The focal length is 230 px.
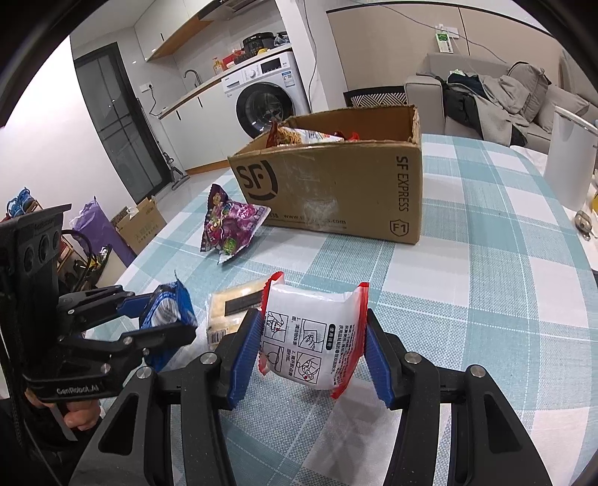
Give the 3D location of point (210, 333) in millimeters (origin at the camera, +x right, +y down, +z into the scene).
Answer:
(-85, 64, 176)

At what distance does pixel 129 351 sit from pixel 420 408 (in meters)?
0.16

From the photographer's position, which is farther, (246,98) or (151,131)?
(151,131)

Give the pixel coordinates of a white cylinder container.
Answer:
(568, 165)

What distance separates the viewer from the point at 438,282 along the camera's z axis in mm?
173

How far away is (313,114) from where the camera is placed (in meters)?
0.29

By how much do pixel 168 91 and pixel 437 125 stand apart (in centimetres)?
281.6

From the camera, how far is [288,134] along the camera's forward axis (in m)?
0.22

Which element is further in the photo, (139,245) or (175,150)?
(175,150)

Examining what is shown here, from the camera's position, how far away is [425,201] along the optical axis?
249 mm

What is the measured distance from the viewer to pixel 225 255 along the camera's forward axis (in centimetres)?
27.1

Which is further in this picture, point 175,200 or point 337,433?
point 175,200

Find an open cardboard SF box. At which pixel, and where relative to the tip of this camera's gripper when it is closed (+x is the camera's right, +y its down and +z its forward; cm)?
[336, 187], offset (2.3, -10.0, 6.8)

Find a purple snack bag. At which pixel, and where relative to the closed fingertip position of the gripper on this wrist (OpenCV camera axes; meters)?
[230,224], offset (-0.094, -0.076, 0.124)

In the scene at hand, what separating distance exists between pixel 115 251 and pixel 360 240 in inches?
61.47

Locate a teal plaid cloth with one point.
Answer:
[467, 299]

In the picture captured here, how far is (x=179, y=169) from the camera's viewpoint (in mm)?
2315

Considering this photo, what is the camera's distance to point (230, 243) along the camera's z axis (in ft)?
0.87

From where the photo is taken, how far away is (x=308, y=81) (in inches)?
45.31

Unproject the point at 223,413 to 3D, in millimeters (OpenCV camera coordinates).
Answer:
(-68, 120, 140)

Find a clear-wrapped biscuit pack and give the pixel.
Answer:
(234, 307)

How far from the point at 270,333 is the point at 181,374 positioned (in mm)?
51
